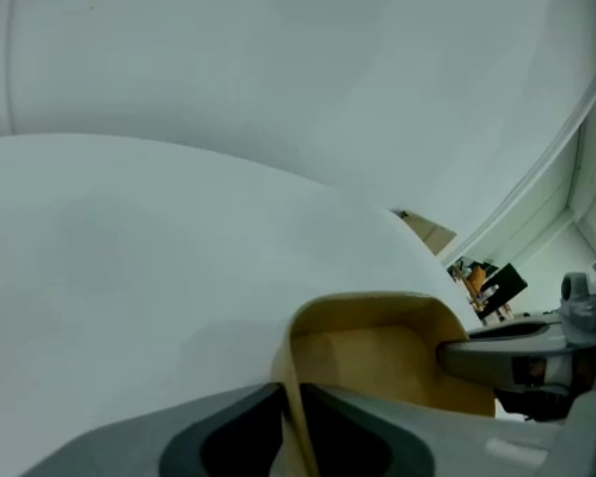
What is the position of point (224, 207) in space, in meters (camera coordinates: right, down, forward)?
(-0.078, -0.035, 0.219)

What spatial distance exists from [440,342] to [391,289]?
0.310 ft

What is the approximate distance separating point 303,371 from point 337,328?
0.129 feet

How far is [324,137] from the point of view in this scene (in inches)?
17.98

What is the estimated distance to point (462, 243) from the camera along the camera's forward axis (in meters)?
1.10

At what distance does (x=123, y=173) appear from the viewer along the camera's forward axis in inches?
7.61

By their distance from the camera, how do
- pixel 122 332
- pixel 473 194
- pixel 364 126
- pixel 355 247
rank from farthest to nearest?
pixel 473 194, pixel 364 126, pixel 355 247, pixel 122 332

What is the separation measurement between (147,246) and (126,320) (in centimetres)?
6.4

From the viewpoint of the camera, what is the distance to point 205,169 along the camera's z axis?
0.27 m

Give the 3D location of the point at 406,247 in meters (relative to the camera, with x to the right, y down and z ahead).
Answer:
(0.194, 0.011, 0.356)

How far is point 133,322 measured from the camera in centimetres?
9.5

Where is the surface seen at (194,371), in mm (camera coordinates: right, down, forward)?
(-57, 71, 92)

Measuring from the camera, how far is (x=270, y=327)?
0.14 meters

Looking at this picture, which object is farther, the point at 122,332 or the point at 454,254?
the point at 454,254

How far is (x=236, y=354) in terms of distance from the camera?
0.11 metres

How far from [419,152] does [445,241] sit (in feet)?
2.15

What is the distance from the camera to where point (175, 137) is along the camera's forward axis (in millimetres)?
349

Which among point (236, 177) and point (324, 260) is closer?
point (324, 260)

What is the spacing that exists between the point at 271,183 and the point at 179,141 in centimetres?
21.3

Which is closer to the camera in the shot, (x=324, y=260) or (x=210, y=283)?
(x=210, y=283)

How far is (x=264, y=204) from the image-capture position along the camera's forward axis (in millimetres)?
257

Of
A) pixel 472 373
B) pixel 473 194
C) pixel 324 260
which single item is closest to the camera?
pixel 472 373

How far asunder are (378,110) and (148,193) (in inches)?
19.06
